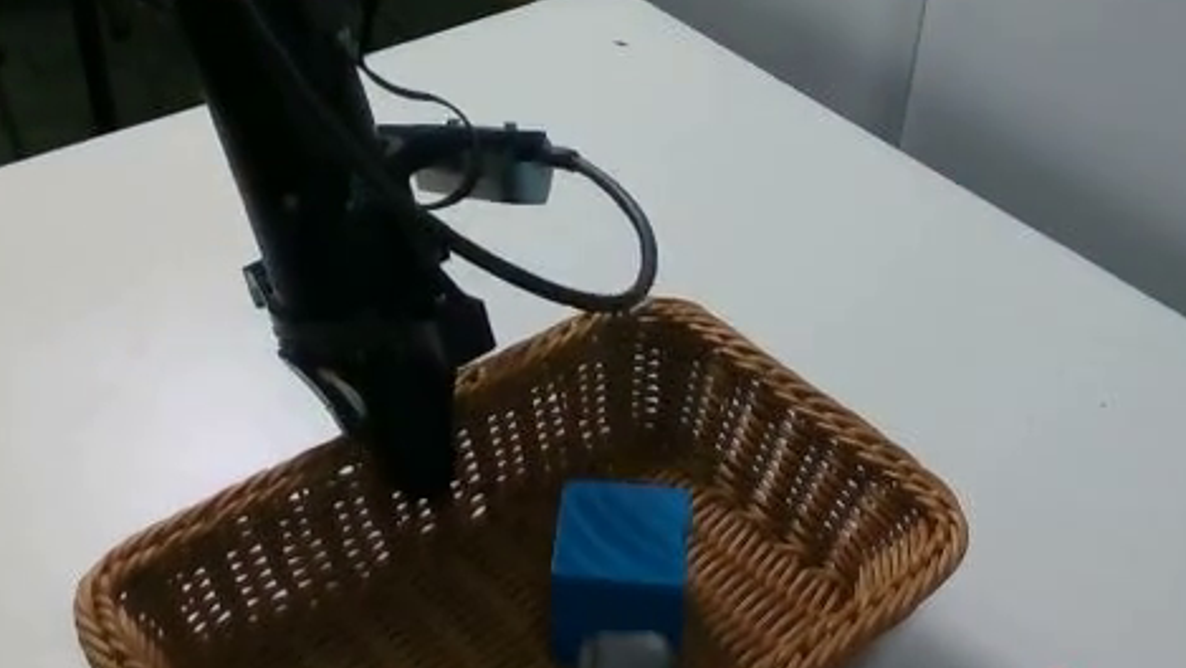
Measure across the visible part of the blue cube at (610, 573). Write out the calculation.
Real size ≈ 4.8 cm
Endpoints: (552, 569), (685, 579)
Size in the image = √((685 − 552)² + (579 − 569)²) = 133 px
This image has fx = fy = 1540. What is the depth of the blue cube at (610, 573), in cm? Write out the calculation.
Distance from the camera = focal length × real size / size in the image = 1540 × 4.8 / 133 = 55.6 cm
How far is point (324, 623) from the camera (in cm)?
60.6
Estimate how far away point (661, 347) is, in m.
0.68
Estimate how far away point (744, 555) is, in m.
0.64
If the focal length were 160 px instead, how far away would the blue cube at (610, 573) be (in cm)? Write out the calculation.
Distance from the camera = focal length × real size / size in the image = 160 × 4.8 / 133 = 5.8 cm
